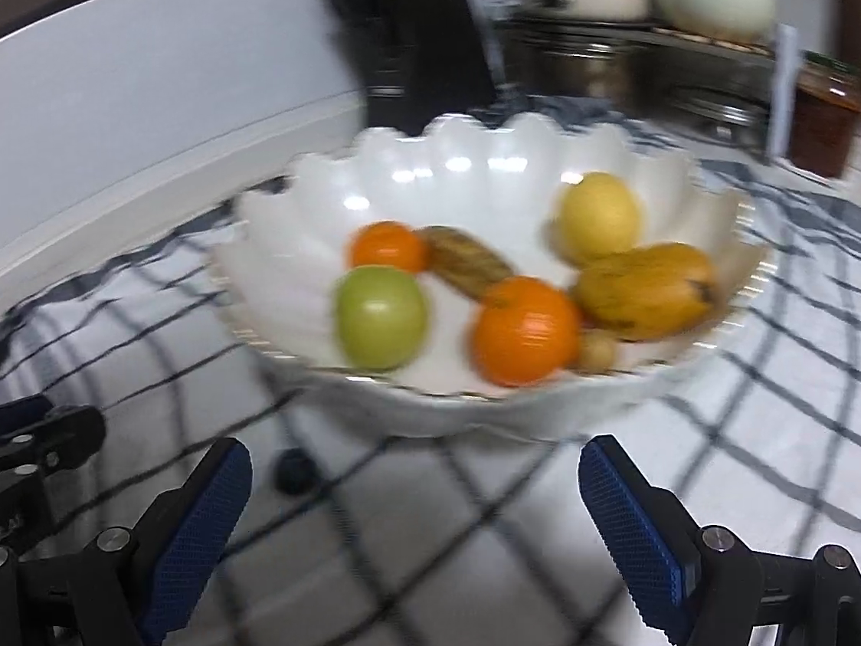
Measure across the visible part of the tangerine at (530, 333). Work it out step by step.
Physical size ≈ 4.5 cm
Endpoints: (474, 325), (578, 340)
Size in pixels = sqrt((578 - 474)^2 + (340 - 325)^2) = 105 px
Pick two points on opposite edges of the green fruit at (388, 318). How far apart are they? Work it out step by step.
Physical size ≈ 4.1 cm
Endpoints: (335, 318), (428, 318)
Size in pixels = 428 - 335 = 93 px
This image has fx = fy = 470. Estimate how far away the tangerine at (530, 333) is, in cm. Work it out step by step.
Depth = focal length * physical size / size in pixels = 470 * 4.5 / 105 = 20.1 cm
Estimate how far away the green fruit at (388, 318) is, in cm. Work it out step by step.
Depth = focal length * physical size / size in pixels = 470 * 4.1 / 93 = 20.7 cm
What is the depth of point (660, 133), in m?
0.509
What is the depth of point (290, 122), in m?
0.488
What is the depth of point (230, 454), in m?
0.099
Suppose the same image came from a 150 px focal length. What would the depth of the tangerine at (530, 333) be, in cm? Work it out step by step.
Depth = focal length * physical size / size in pixels = 150 * 4.5 / 105 = 6.4 cm
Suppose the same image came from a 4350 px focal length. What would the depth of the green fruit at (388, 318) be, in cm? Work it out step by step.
Depth = focal length * physical size / size in pixels = 4350 * 4.1 / 93 = 191.8 cm
